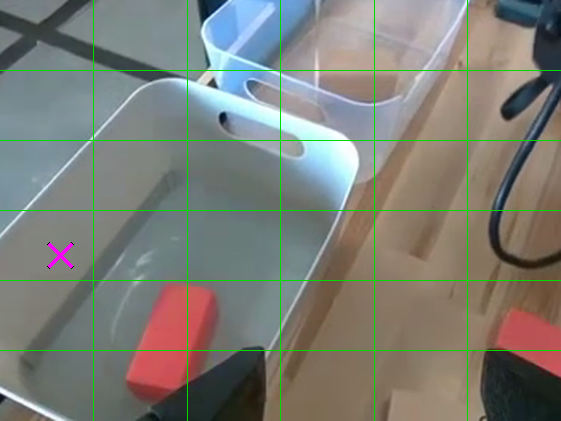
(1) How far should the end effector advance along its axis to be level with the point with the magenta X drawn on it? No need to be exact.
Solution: about 18 centimetres
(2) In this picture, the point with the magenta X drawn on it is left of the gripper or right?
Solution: left
